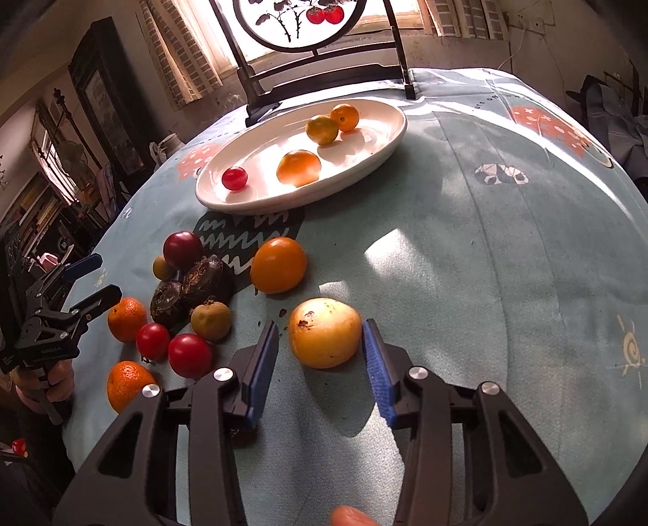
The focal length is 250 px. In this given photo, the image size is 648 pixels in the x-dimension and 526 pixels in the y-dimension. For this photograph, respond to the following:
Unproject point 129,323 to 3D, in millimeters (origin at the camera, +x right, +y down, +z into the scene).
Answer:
(-174, 53, 172)

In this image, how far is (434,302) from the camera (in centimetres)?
12.5

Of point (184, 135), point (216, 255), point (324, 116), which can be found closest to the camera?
point (216, 255)

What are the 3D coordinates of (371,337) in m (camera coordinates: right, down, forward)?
(0.021, 0.031, 0.102)

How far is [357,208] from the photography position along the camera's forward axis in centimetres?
19.5

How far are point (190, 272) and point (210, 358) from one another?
2.98 inches

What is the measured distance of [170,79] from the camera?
78.5 centimetres

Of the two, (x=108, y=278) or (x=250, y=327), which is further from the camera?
(x=108, y=278)

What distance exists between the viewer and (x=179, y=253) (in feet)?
0.659

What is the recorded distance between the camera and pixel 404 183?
19.5 cm

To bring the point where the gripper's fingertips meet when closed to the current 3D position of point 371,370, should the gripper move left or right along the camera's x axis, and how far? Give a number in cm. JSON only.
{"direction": "right", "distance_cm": 2.0}

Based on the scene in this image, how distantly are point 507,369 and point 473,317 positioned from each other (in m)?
0.034

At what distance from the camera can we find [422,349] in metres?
0.111

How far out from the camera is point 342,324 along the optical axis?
11.2 centimetres

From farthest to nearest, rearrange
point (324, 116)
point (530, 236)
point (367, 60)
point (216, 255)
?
point (367, 60), point (324, 116), point (216, 255), point (530, 236)

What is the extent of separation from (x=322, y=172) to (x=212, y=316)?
0.558 feet

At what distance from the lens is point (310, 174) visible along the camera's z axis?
0.681ft

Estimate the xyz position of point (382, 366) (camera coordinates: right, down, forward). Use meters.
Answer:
(0.022, 0.037, 0.082)

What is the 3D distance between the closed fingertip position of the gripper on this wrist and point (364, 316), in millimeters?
25

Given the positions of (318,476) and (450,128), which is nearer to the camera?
(318,476)

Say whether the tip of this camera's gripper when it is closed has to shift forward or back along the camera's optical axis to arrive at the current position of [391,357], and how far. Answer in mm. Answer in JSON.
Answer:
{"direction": "back", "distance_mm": 42}

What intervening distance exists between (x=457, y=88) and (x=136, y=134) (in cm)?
169.3

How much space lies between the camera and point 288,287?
157 mm

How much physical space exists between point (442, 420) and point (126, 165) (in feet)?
6.841

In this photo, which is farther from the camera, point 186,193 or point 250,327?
point 186,193

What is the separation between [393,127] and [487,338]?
239 millimetres

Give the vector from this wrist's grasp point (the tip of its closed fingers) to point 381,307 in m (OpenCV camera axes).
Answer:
(0.033, -0.012, 0.006)
